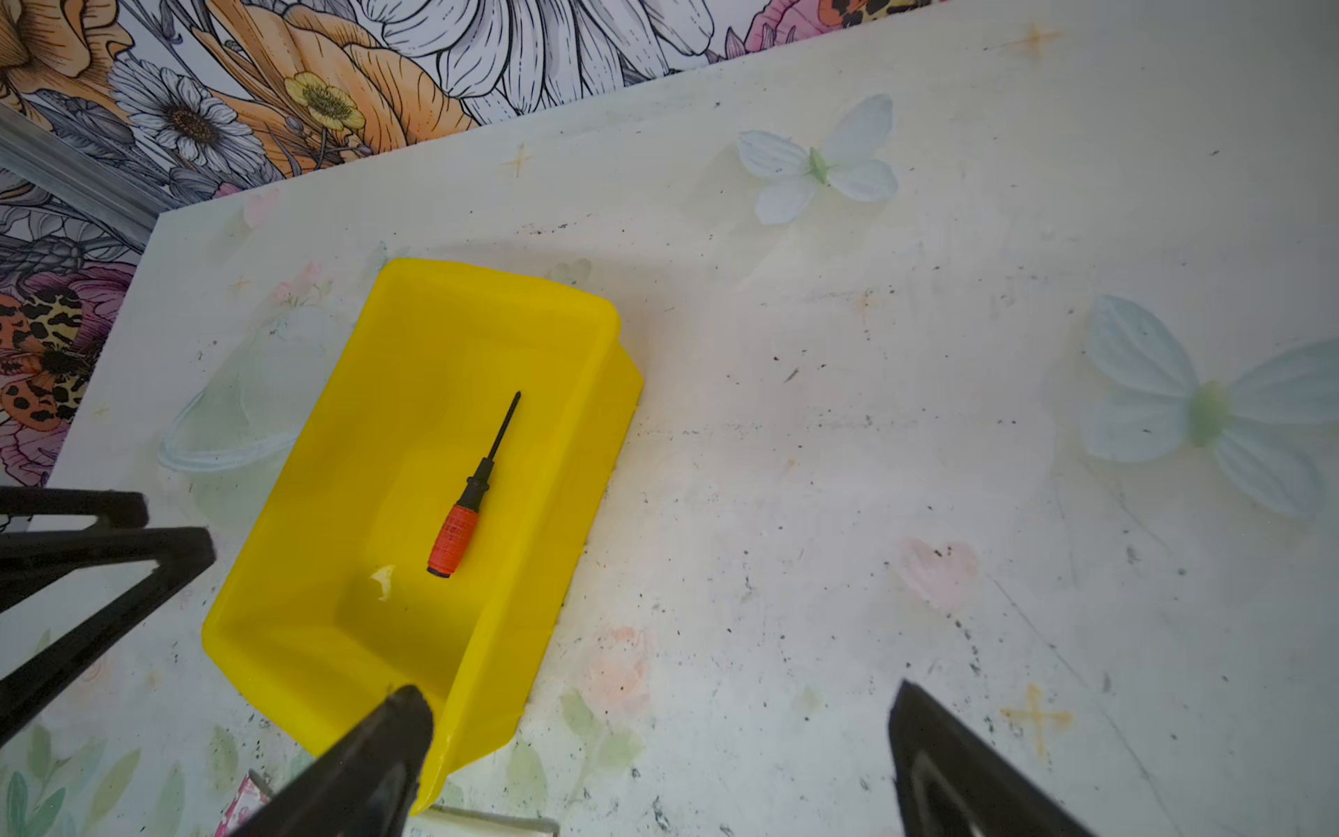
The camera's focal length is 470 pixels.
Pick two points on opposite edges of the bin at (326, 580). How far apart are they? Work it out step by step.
Actual span ≈ 18.3 cm
Opposite edges: (292, 447), (569, 587)
Span in the image = √((569 - 292)² + (587 - 447)²) = 310 px
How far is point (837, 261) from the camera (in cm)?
28.9
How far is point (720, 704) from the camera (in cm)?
24.0
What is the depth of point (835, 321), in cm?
27.8
